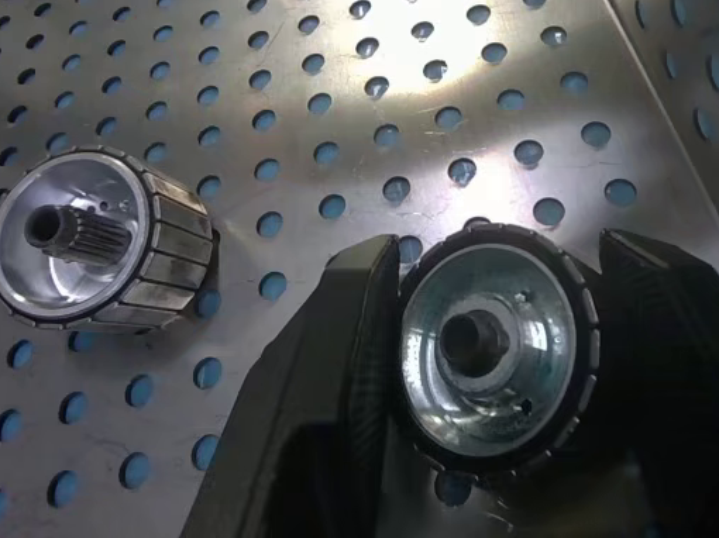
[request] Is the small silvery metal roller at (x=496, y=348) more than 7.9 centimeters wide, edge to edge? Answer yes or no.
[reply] no
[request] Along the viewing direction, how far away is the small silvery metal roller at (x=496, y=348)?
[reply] Estimated at 0.087 meters.
